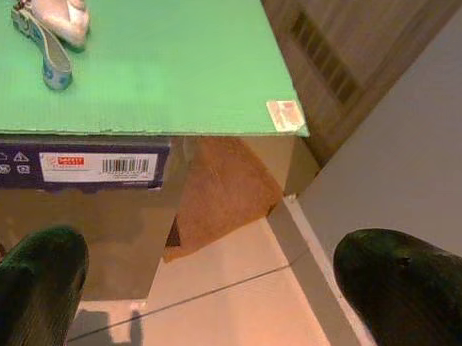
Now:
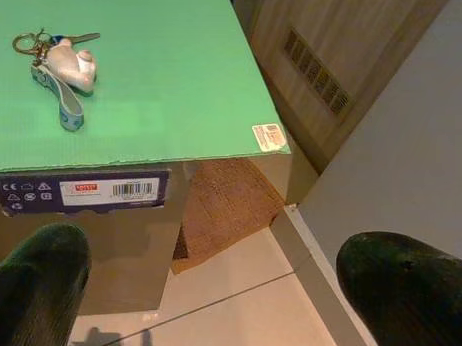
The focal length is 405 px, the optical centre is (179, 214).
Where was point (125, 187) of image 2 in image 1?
[117, 163]
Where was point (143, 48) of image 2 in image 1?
[145, 3]
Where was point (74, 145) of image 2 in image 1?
[58, 108]
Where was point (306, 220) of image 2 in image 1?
[306, 212]
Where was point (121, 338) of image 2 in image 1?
[107, 326]
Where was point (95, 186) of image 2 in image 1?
[82, 160]
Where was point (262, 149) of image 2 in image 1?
[277, 128]
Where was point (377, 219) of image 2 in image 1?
[383, 215]
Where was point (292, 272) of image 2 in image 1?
[287, 266]
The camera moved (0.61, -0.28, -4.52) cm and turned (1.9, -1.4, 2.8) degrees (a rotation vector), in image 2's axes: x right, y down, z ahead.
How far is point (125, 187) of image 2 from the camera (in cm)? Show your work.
In image 1: (117, 163)
Lens distortion: small
Corrected for the turn = (117, 163) rotated by (-1.9, 1.4, -2.8) degrees = (125, 180)
Parallax in y = 180 - 187 = -7 px, too small to triangulate
Depth by eye ~ 31.3 cm
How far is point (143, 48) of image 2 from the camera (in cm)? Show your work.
In image 1: (145, 3)
Lens distortion: small
Corrected for the turn = (145, 3) rotated by (-1.9, 1.4, -2.8) degrees = (146, 22)
Parallax in y = 22 - 48 = -26 px
Pixels from centre = 22 - 214 = -192 px
Depth = (focal length * move down - pixels from centre * move ahead) / parallax = (405 * (-0.28) - (-192) * (-4.52)) / (-26) = (-113.4 - 867.84) / (-26) = -981.24 / (-26) = 37.7 cm
